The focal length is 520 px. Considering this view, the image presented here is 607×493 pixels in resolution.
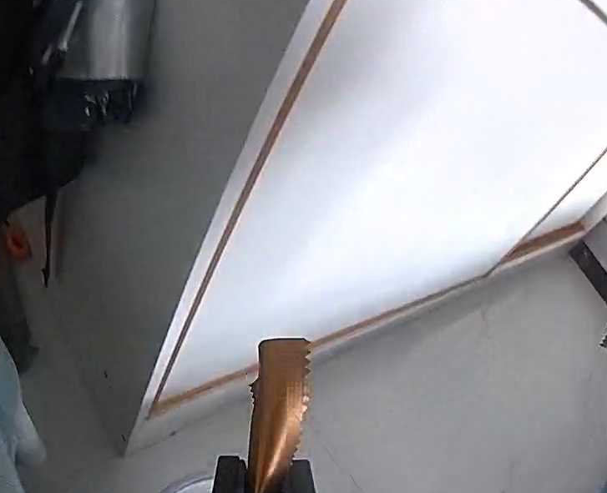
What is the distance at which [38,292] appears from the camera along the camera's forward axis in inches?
28.07

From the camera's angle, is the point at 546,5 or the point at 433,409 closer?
the point at 546,5

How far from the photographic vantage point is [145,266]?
41.5cm

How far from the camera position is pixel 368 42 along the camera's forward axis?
0.28 m

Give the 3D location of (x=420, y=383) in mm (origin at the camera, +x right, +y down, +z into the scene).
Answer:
(222, 249, 925)

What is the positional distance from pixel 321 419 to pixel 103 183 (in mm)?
520

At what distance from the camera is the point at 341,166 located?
37.1cm

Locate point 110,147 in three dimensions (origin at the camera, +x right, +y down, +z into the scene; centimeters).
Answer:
(-16.1, -9.0, 41.5)

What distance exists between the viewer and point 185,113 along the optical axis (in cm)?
32.0

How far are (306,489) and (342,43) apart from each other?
23.4cm

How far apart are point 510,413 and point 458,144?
0.74 metres

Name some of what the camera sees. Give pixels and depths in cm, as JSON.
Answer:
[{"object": "copper-brown wrapper", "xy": [278, 448], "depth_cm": 10.2}]

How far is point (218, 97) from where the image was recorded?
29.3 centimetres

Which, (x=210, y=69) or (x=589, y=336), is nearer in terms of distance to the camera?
(x=210, y=69)

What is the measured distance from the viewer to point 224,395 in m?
0.65

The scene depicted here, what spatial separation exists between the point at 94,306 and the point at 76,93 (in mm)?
296

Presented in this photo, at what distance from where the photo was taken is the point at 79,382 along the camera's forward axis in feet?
2.13

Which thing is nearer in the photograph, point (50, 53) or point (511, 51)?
point (50, 53)
